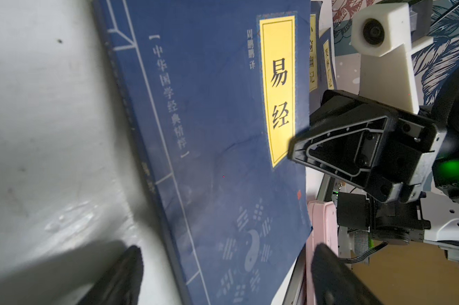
**are the fingers sitting to the right of the yellow label at [276, 29]? True or false?**
false

**In a straight line, is the book at [210, 56] within 4.1 centimetres of where the gripper's fingertips are? True or false?**
false

**Is it true that advancing the gripper 20 centimetres would make its fingertips overshoot the yellow label at [276, 29]? True or false?**
true

